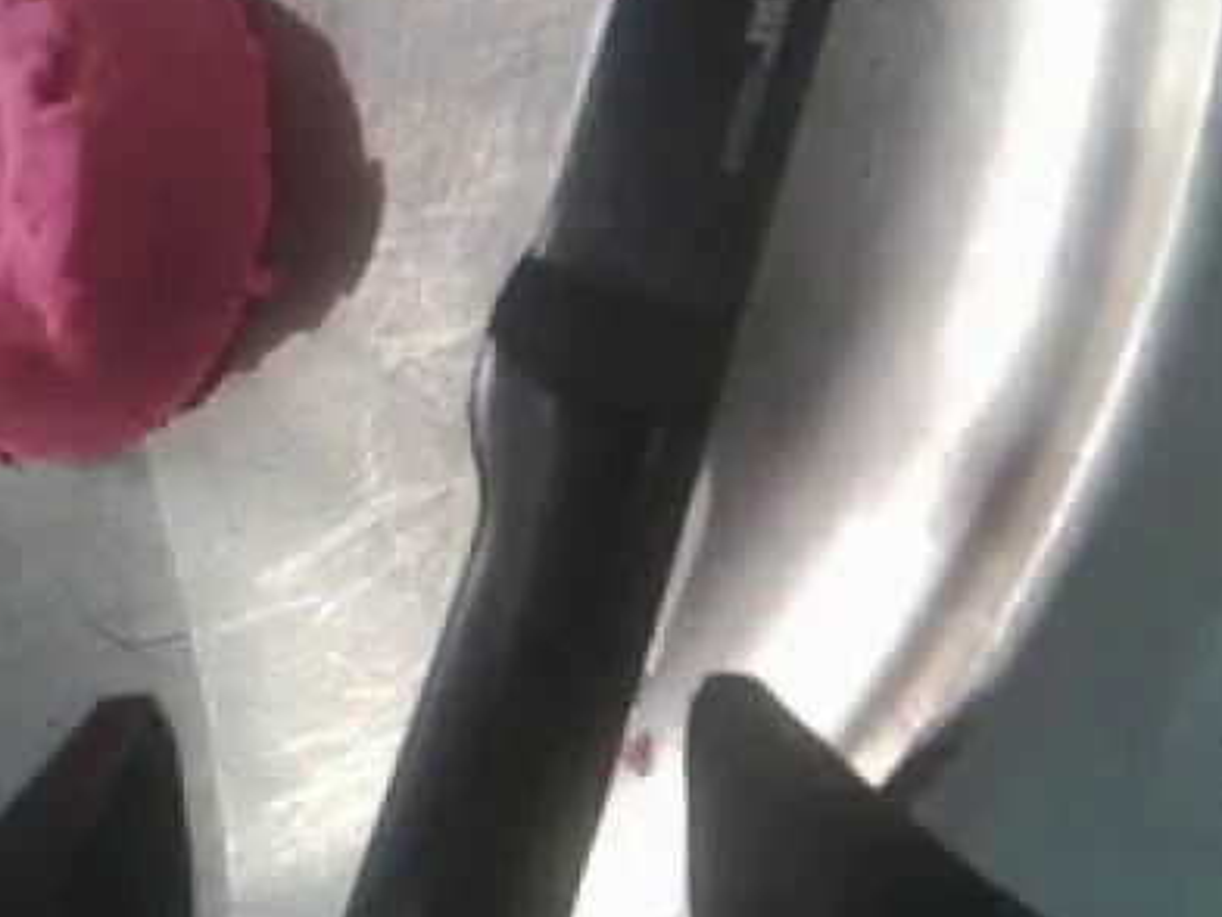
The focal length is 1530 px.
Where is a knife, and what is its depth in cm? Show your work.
Pixel: (615, 316)
Edges: (484, 505), (670, 557)
Span in pixels = √((670 - 484)² + (557 - 505)²) = 193 px
Actual span ≈ 1.5 cm
Distance from the camera = focal length × actual span / span in pixels = 1530 × 1.5 / 193 = 11.9 cm
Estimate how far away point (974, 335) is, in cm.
13.9
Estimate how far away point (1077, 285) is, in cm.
13.4
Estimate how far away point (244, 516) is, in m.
0.182
